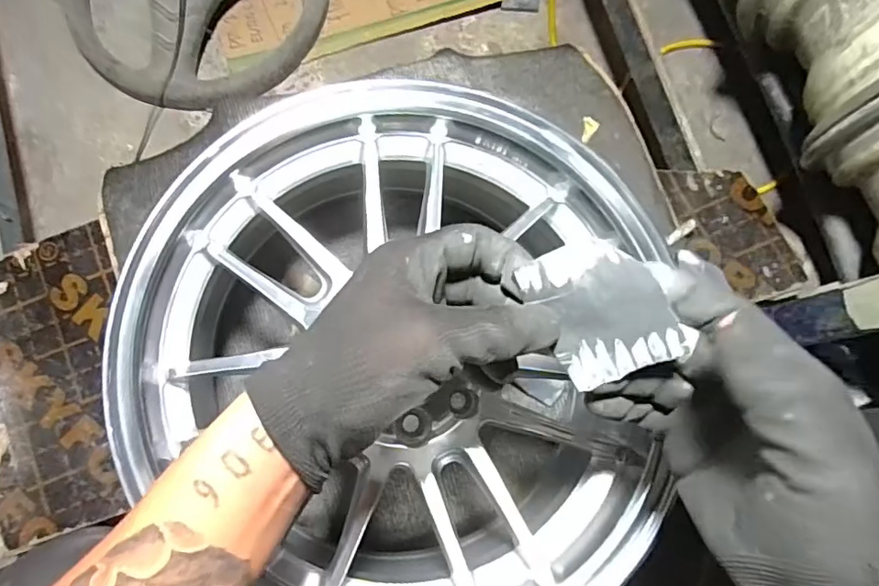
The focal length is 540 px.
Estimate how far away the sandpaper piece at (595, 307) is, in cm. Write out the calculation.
Edge pixels: (554, 373), (685, 324)
Physical size ≈ 6.4 cm
Apparent size = √((685 − 554)² + (373 − 324)²) = 140 px
Distance = focal length × physical size / apparent size = 540 × 6.4 / 140 = 24.7 cm
